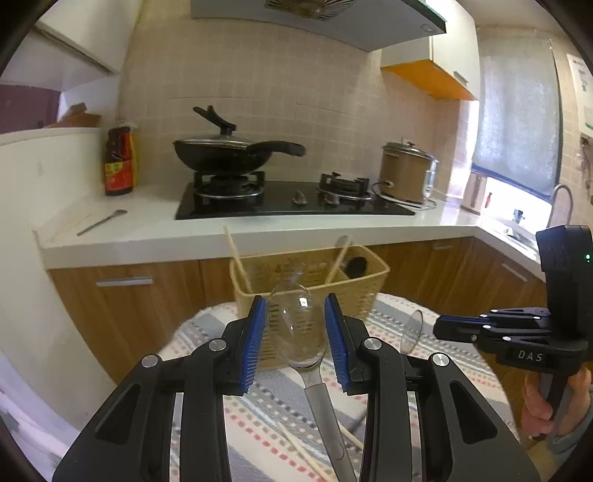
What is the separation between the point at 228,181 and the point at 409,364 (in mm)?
654

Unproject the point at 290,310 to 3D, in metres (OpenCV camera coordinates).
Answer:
(-0.003, 0.035, 0.119)

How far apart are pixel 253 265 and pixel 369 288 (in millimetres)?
145

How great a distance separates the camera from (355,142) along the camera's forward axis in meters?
1.052

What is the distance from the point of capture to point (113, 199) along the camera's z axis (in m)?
0.554

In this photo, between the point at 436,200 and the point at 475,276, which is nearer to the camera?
the point at 475,276

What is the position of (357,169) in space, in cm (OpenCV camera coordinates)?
(32.2, -40.1, 112.4)

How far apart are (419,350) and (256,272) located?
0.298m

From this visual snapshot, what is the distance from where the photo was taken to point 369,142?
42.43 inches

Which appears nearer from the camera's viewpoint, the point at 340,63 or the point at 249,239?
the point at 249,239

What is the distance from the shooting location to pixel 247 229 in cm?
43.2

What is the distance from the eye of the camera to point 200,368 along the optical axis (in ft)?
0.209

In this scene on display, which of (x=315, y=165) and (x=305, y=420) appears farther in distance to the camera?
(x=315, y=165)

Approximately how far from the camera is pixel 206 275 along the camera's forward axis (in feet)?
1.447

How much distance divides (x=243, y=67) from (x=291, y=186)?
568 millimetres

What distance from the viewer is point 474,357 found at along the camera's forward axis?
0.944ft

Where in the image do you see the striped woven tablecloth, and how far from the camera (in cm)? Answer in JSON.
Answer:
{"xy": [267, 415], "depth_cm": 21.7}

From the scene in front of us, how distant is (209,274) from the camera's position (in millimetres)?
442
